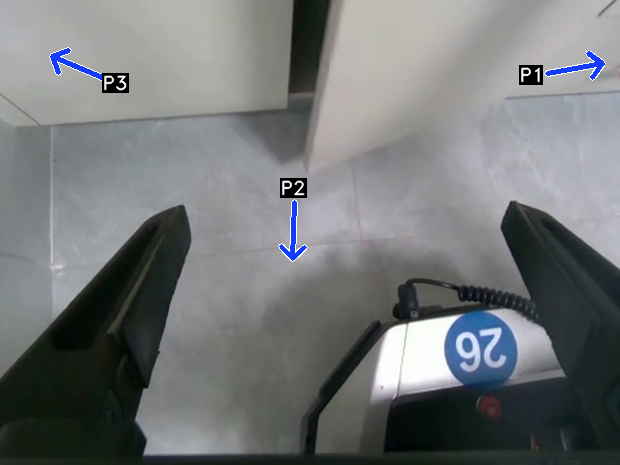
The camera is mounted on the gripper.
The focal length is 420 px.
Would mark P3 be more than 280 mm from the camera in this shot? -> Yes
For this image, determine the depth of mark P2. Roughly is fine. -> 785 mm
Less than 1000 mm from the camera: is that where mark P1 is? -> Yes
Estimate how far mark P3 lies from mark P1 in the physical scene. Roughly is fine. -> 817 mm
